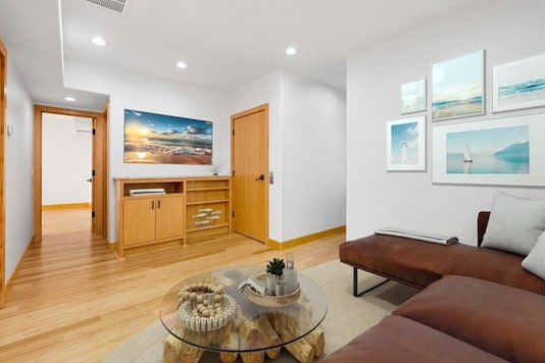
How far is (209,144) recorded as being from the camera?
449cm

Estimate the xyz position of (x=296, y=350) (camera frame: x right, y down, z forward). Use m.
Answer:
(0.14, 0.99, 1.54)

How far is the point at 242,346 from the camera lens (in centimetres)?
120

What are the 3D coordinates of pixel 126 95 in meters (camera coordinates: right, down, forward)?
(-2.16, -1.28, 3.62)

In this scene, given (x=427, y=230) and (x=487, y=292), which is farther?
(x=427, y=230)

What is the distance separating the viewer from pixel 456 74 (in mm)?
2331

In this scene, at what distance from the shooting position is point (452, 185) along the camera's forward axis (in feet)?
7.92

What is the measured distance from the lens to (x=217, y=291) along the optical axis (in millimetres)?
1475

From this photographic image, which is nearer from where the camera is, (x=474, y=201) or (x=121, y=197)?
(x=474, y=201)

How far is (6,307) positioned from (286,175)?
10.3 ft

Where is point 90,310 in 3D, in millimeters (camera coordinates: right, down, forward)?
(-1485, 1044, 2080)

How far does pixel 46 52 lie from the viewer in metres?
2.34

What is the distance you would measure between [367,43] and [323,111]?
1.43 metres

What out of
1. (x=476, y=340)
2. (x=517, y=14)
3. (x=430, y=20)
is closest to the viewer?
(x=476, y=340)

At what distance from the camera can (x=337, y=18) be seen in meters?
2.42

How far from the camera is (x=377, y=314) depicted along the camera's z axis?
205cm

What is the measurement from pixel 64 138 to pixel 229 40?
7.27m

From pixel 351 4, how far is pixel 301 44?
80 cm

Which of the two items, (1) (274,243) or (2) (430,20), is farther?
(1) (274,243)

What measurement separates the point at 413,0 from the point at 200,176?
11.3 ft

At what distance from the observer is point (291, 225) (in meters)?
3.82

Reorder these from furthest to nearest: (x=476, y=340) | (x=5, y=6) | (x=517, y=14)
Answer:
(x=517, y=14)
(x=5, y=6)
(x=476, y=340)

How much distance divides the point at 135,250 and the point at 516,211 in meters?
4.01
